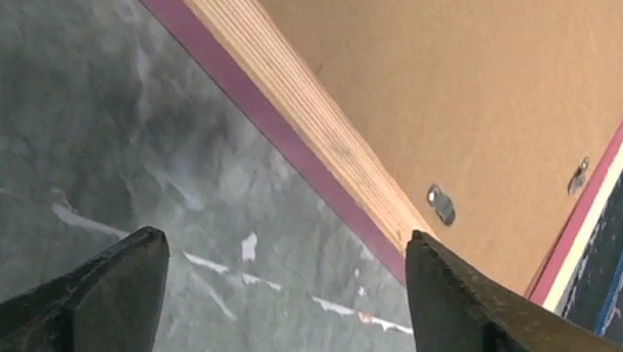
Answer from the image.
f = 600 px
Operator: Does the gap between the lens and pixel (x=200, y=69) exceed 200 millimeters? (Y/N)
Robot: N.
Operator: Estimate the distance between the camera and pixel (x=217, y=191). Answer in a sentence.
Robot: The camera is 173 millimeters from pixel (x=217, y=191).
Operator: please estimate depth for pixel (x=497, y=206)
Tell me briefly.
Robot: Estimated at 262 millimeters.
